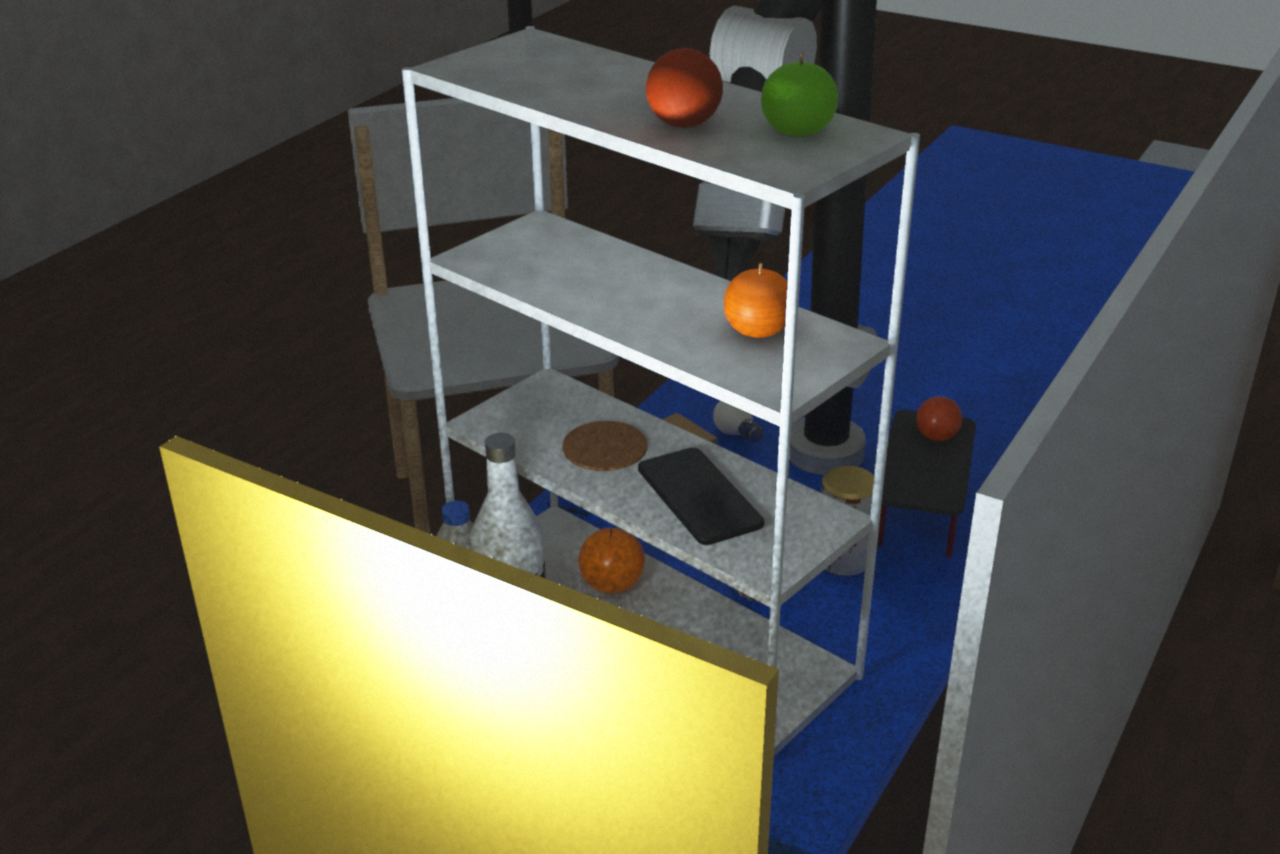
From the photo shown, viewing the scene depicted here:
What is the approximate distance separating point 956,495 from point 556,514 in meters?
0.50

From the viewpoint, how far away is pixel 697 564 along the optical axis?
4.575 ft

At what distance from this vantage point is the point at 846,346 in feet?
4.35

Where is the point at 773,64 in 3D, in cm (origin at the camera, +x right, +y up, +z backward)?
(13.9, 37.8, -148.0)

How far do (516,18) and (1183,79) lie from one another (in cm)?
250.2

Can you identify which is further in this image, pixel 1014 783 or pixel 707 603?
pixel 707 603

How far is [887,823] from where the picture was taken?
232.9 cm

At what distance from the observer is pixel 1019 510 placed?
3.620ft

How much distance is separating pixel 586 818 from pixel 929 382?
3.561 feet

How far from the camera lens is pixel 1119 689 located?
222.7 centimetres

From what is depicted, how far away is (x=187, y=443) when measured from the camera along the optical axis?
1.26m

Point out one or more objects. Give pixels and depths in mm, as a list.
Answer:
- coaster (604, 445): 1551 mm
- bulb (736, 422): 1932 mm

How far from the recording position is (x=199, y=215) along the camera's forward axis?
435.1 centimetres

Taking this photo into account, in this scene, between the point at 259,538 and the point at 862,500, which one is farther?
the point at 862,500

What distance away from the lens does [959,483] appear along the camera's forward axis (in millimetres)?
1725

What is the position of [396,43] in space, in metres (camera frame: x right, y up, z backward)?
(-0.900, 1.418, -5.245)

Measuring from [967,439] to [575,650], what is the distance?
0.87m

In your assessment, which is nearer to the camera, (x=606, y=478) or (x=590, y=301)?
(x=590, y=301)
